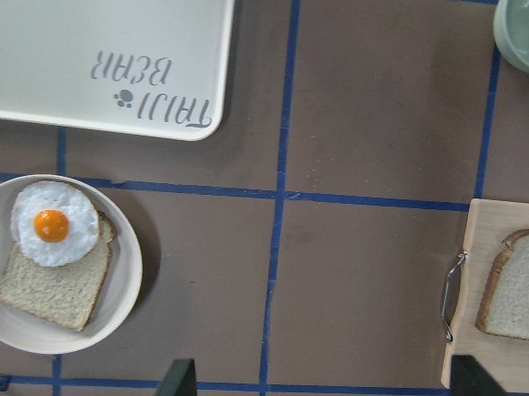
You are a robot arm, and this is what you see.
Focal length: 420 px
the bread at (527, 296) left/right from fingers: right by 269 mm
distance camera to the bread at (527, 296): 493 mm
